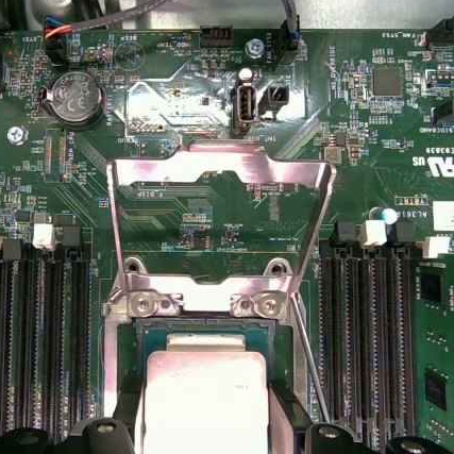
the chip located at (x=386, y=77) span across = 1cm
